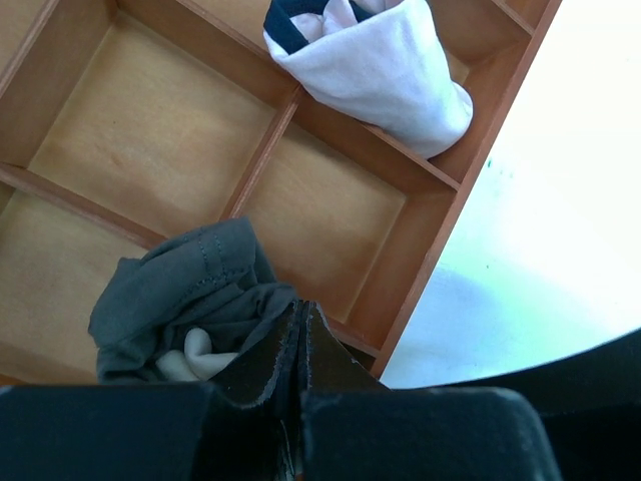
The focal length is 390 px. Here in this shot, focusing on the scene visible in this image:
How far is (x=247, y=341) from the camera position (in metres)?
0.138

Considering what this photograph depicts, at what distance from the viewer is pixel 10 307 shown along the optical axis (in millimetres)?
175

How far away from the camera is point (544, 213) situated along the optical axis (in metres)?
0.256

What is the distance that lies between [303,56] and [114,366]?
11.7 cm

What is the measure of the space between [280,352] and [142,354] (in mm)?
57

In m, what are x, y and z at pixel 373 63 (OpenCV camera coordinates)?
(0.016, -0.061, 0.132)

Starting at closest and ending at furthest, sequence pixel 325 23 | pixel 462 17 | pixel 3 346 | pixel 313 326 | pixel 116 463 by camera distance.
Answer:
pixel 116 463
pixel 313 326
pixel 325 23
pixel 3 346
pixel 462 17

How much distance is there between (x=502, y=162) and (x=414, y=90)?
124mm

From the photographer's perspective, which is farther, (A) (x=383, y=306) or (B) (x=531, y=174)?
(B) (x=531, y=174)

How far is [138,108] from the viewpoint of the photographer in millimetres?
186

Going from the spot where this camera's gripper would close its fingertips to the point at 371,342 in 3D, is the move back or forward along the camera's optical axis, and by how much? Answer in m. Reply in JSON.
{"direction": "forward", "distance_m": 0.040}

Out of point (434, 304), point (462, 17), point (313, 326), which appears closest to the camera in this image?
point (313, 326)

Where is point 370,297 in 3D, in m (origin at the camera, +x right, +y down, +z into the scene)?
(0.023, 0.029, 0.214)

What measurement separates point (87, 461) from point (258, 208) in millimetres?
181

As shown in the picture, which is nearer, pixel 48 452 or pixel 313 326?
pixel 48 452

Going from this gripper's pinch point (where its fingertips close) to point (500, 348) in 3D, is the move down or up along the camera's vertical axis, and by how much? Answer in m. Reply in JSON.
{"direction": "down", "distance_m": 0.043}

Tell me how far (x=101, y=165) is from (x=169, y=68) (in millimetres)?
57

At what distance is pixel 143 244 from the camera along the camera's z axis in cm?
14.9

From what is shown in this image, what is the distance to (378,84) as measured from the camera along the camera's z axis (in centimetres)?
14.0

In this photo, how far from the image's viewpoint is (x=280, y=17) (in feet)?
0.427

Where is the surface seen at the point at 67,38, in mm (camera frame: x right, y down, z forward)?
(-105, -83, 156)

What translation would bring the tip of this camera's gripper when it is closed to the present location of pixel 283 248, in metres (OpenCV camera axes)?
(-0.015, -0.022, 0.063)

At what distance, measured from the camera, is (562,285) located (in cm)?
26.4

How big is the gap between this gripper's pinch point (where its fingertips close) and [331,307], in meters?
0.075

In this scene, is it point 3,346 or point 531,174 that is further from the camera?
point 531,174

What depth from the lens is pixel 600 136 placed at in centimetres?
26.8

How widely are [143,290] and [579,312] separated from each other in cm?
28.0
